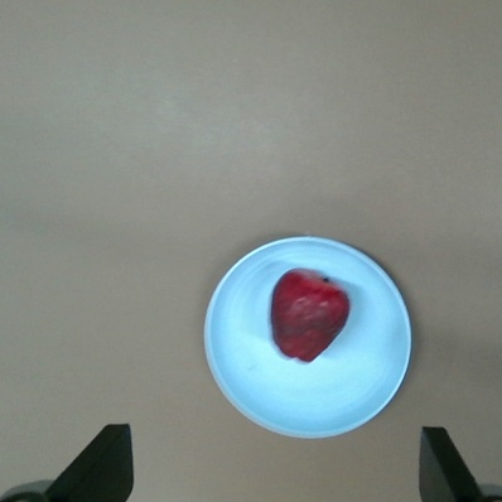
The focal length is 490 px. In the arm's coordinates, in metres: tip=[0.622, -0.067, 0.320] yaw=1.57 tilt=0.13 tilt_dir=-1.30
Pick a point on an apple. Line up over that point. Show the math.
Apple: at (309, 309)
Spot straight below the gripper: (331, 305)
Offset right in the picture ≈ -0.019 m
Offset up in the picture ≈ -0.003 m
Picture right, in the arm's axes = (cos(yaw), sin(yaw)) = (cos(1.57), sin(1.57)) = (0.001, 1.000)
Picture up, in the arm's axes = (-sin(yaw), cos(yaw)) = (-1.000, 0.001)
Move = offset right * picture right + offset up * picture up = -0.019 * (0.001, 1.000) + (-0.003) * (-1.000, 0.001) = (0.003, -0.019) m
Goal = tip + move = (0.622, -0.067) + (0.003, -0.019) = (0.625, -0.086) m
Distance to move = sqrt(0.003^2 + (-0.019)^2) = 0.019 m
Already lined up (within 0.02 m)? 0.019 < 0.02, so yes
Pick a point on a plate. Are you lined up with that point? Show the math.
Plate: at (323, 397)
Spot straight below the gripper: (331, 305)
Offset right in the picture ≈ -0.015 m
Offset up in the picture ≈ -0.108 m
Picture right, in the arm's axes = (cos(yaw), sin(yaw)) = (cos(1.57), sin(1.57)) = (0.001, 1.000)
Picture up, in the arm's axes = (-sin(yaw), cos(yaw)) = (-1.000, 0.001)
Move = offset right * picture right + offset up * picture up = -0.015 * (0.001, 1.000) + (-0.108) * (-1.000, 0.001) = (0.108, -0.015) m
Goal = tip + move = (0.622, -0.067) + (0.108, -0.015) = (0.730, -0.082) m
Distance to move = sqrt(0.108^2 + (-0.015)^2) = 0.109 m
Lined up (within 0.02 m)? 0.109 >= 0.02, so no
